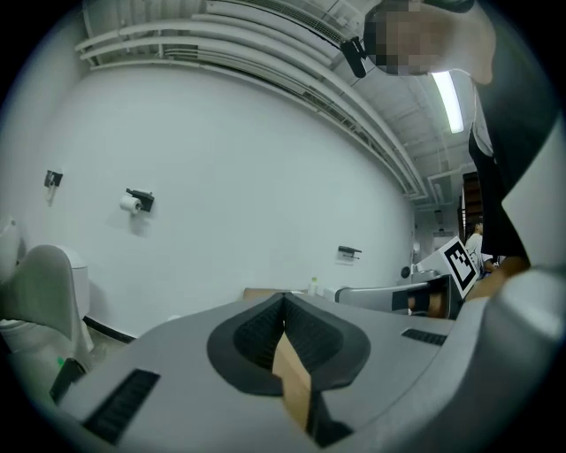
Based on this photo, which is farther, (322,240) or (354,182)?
(354,182)

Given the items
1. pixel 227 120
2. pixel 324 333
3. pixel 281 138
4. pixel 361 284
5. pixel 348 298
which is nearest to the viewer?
pixel 324 333

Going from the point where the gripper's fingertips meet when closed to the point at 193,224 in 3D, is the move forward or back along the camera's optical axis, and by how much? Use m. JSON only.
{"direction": "forward", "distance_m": 0.642}

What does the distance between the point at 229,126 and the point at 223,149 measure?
0.751 feet

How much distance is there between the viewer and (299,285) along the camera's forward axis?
3.407ft

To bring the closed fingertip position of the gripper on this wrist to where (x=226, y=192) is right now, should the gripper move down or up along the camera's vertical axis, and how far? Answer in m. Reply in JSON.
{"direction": "up", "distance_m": 0.291}

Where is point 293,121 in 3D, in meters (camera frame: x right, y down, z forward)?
(0.126, -1.051, 1.118)

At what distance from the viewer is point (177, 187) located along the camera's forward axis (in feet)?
2.339

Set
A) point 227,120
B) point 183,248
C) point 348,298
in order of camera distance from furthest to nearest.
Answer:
point 227,120
point 183,248
point 348,298

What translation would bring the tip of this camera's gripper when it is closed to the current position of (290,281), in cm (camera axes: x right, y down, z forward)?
(7.1, 37.1, 89.8)

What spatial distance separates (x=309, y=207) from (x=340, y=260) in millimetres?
618

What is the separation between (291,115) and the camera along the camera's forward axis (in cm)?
111.7

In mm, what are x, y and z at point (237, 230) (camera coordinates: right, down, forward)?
(-285, 18, 866)

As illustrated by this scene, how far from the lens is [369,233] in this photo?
4.918 ft

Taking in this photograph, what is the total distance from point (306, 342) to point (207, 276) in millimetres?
876

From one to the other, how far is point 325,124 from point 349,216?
1.127 metres

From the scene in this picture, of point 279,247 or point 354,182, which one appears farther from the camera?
point 354,182

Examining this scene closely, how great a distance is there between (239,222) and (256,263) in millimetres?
305

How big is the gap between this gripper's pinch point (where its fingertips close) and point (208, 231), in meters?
0.823

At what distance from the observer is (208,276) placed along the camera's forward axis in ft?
2.519

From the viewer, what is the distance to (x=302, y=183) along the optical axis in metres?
1.107

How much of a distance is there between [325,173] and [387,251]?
1583mm

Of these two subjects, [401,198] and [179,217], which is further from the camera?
[401,198]

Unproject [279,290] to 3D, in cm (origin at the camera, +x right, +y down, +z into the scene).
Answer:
(-1.0, 46.3, 93.2)

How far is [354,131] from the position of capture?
1.399m

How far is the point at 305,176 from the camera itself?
112.6 cm

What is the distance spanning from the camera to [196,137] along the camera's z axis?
76.3 cm
